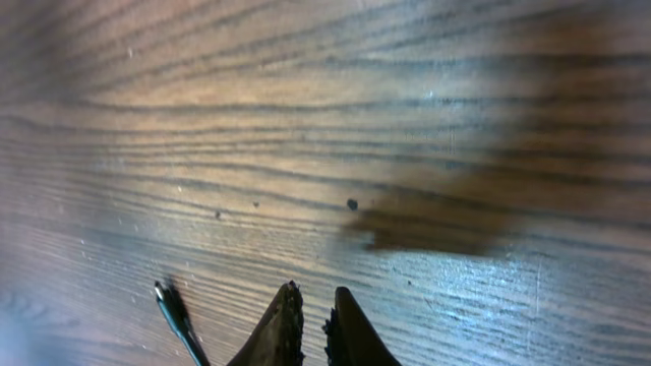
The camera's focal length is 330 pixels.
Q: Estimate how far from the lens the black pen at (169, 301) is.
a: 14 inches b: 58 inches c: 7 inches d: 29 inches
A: c
